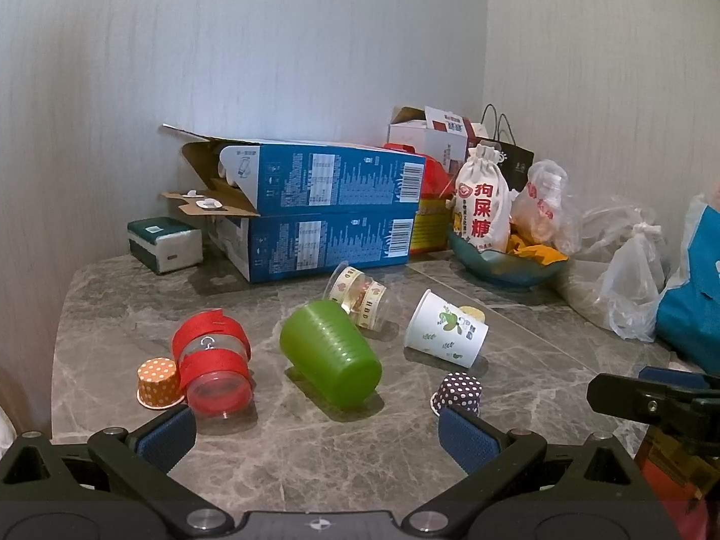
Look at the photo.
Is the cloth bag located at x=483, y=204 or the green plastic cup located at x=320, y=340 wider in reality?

the cloth bag

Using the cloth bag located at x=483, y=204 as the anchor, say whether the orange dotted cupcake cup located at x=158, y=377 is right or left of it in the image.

left

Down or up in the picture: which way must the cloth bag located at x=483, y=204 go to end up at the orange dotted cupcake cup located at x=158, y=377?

down

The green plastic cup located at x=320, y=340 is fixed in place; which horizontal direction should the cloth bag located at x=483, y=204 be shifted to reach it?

left

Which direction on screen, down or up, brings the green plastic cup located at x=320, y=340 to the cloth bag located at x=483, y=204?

up

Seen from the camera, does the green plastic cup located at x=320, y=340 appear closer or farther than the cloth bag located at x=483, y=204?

closer

